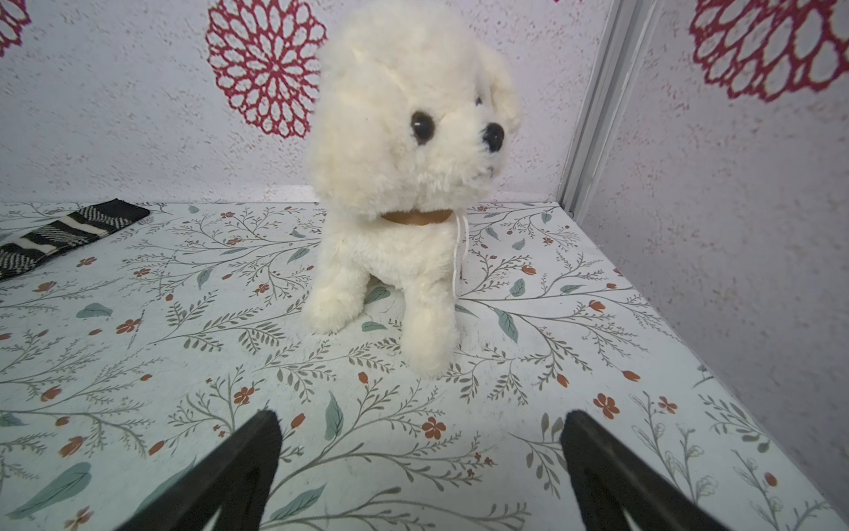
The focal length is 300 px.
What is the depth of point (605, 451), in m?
0.076
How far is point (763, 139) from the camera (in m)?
0.257
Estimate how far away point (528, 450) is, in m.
0.194
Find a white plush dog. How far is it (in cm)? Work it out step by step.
Pixel: (404, 184)
Edge pixels: (308, 155), (475, 202)
Apparent size = sqrt((475 - 308)**2 + (202 - 155)**2) = 173 px
True size ~ 9.7 cm
Depth = focal length * true size / apparent size = 300 * 9.7 / 173 = 16.8 cm
